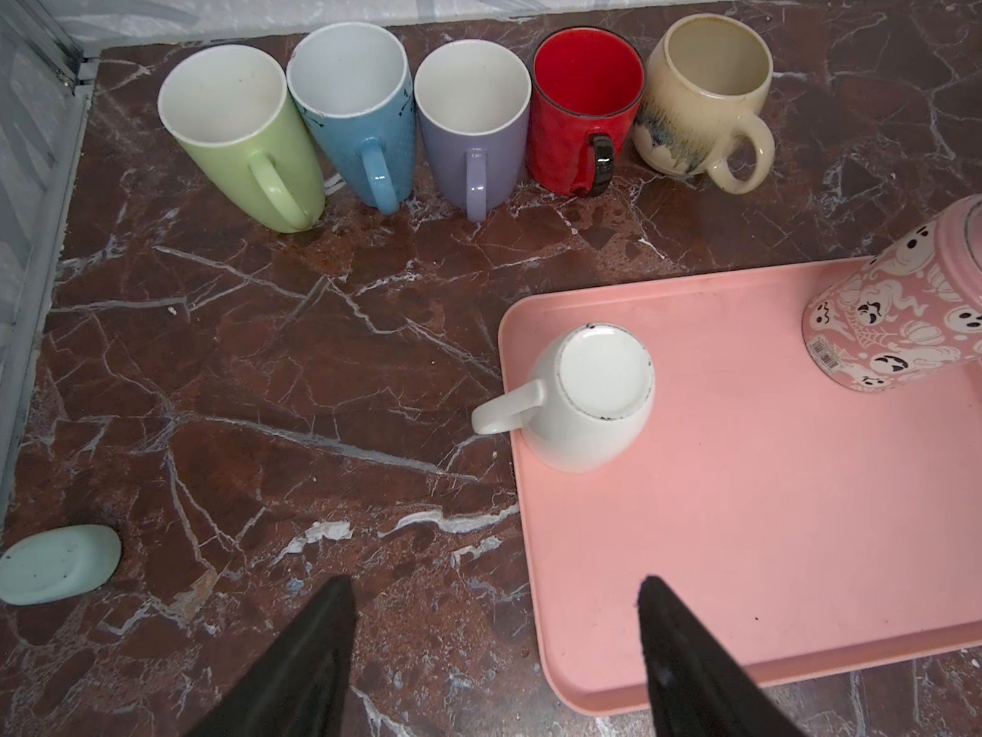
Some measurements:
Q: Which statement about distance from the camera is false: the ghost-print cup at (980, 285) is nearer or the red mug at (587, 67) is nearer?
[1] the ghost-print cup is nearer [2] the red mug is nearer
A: [2] the red mug is nearer
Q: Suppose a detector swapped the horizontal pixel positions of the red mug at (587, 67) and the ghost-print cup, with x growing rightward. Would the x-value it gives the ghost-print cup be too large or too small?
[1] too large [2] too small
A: [2] too small
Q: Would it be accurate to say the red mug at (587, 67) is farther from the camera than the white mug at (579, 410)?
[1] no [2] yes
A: [2] yes
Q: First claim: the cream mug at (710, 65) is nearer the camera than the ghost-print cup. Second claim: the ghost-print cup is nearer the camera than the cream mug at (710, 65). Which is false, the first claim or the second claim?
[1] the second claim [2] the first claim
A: [2] the first claim
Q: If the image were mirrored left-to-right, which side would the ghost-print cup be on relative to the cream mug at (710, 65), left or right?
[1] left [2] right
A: [1] left
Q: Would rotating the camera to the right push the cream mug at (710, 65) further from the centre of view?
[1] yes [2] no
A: [2] no
